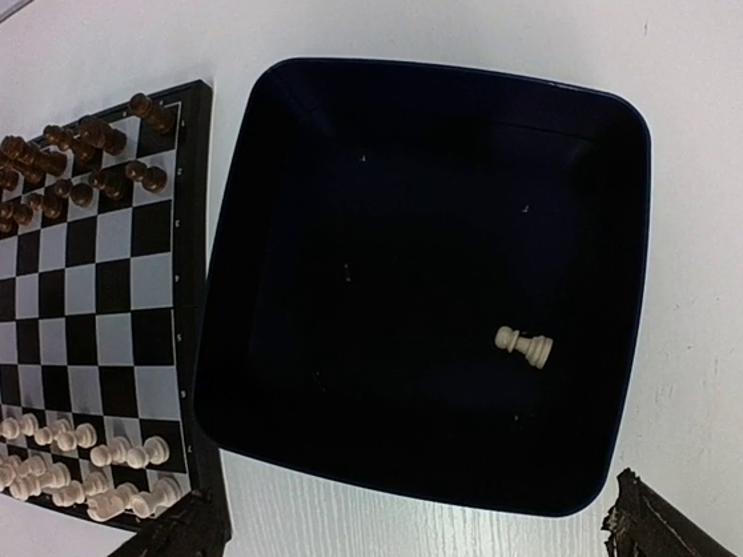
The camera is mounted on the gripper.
The distance separating the dark blue tray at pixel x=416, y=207 from the fingertips is 0.172 metres.
In the pointing direction, the distance still to close between the jaws and the board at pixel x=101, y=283 is 0.157 metres.
The cream-white pawn at pixel x=534, y=347 is located 0.135 metres from the end effector's fingertips.
In the photo, the board is found to the left of the gripper.
